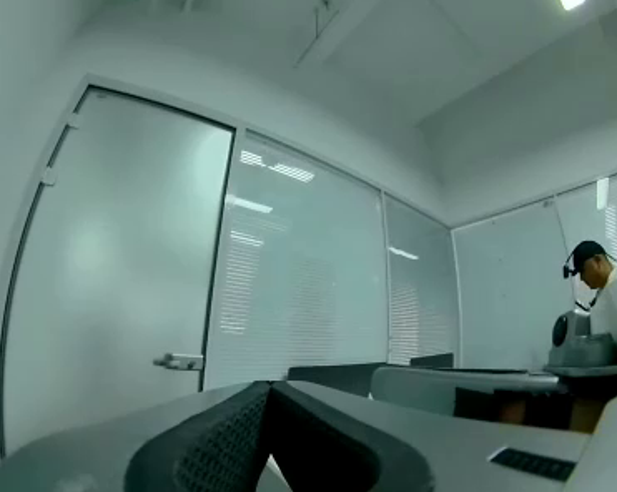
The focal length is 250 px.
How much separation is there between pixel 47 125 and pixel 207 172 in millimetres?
866

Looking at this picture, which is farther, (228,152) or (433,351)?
(433,351)

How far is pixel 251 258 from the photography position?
127.5 cm

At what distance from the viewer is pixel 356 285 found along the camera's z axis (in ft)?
5.527

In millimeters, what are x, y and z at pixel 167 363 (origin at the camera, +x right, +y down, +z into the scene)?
(-603, 516, 915)

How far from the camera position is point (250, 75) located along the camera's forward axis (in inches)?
62.14

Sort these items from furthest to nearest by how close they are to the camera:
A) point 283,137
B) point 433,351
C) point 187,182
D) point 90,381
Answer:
point 433,351 → point 283,137 → point 187,182 → point 90,381

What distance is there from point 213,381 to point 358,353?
95.2cm

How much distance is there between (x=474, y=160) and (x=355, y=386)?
2671 millimetres

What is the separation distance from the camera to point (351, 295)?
1643 mm

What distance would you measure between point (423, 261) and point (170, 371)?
216.3 centimetres

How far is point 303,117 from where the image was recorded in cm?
177.1

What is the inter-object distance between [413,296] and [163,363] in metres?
1.882

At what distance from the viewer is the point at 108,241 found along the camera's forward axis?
0.884 meters

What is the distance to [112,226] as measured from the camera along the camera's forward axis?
906mm

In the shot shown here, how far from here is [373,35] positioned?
1.991 m

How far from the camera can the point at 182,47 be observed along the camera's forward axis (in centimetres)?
130.2

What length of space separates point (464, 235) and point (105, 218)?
312.4cm

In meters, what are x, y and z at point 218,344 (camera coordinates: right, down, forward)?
(-0.406, 0.461, 1.057)

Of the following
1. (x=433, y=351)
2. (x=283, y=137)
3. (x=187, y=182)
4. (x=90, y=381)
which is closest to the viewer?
(x=90, y=381)

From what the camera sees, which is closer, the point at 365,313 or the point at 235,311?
the point at 235,311

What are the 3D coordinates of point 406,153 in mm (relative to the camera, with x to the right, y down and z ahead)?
(1048, -969, 2578)

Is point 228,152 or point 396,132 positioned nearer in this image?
point 228,152
